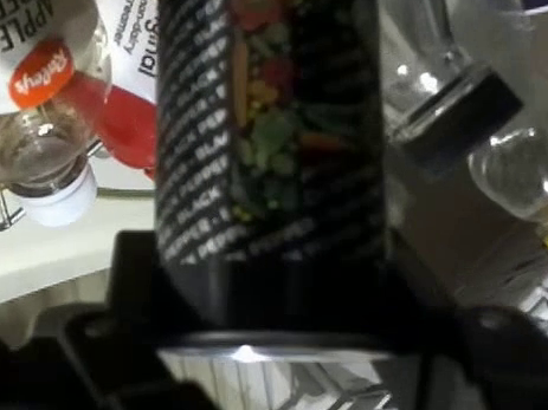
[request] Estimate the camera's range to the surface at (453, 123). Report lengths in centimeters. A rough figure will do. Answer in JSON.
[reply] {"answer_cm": 22}
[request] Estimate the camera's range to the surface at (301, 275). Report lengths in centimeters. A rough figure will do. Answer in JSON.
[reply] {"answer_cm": 14}
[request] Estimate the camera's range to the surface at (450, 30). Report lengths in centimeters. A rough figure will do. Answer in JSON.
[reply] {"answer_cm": 23}
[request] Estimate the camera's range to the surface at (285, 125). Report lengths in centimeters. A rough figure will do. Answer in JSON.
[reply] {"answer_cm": 14}
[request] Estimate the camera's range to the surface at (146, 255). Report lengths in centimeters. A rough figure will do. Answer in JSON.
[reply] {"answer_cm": 15}
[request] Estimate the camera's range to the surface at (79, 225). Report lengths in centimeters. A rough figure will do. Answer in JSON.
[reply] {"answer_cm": 47}
